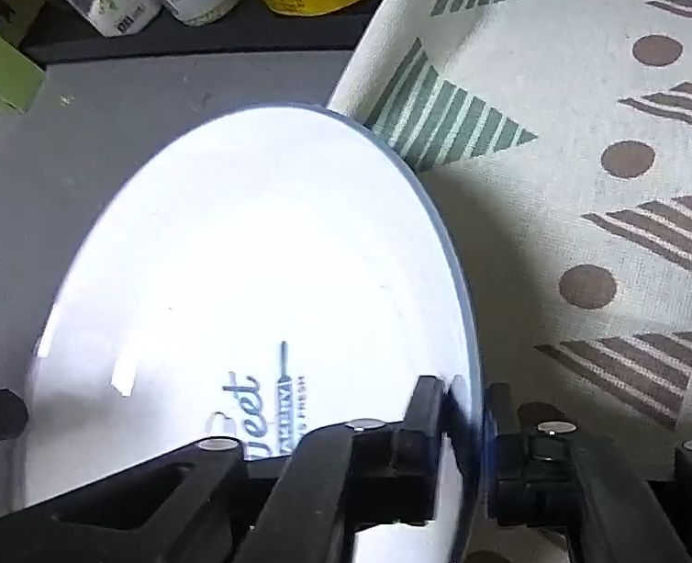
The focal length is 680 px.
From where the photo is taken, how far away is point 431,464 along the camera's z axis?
0.329 ft

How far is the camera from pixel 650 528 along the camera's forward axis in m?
0.066

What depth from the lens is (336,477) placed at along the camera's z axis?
8.5 cm

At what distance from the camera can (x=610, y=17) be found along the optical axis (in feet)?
0.745

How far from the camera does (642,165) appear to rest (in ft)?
0.657

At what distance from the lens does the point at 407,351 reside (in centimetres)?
17.0

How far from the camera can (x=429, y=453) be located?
0.102 meters

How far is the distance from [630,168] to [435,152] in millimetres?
72

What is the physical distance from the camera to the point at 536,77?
0.235m

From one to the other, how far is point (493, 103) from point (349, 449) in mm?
178

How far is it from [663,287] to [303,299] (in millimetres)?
105

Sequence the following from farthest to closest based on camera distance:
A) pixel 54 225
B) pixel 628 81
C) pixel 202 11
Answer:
1. pixel 54 225
2. pixel 202 11
3. pixel 628 81

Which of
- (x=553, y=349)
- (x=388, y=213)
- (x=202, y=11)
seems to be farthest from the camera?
(x=202, y=11)

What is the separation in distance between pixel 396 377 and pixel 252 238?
68mm

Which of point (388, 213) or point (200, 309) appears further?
point (200, 309)

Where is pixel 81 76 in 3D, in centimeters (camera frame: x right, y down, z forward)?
(-18.4, -13.3, 42.6)

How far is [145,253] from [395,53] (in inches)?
4.53

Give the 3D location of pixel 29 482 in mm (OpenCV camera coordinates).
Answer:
(-115, 72, 219)

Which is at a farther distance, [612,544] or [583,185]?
[583,185]

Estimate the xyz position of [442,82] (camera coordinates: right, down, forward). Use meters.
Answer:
(0.037, -0.077, 0.257)

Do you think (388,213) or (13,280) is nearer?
(388,213)

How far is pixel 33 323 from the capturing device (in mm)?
352

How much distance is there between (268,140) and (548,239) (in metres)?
0.091
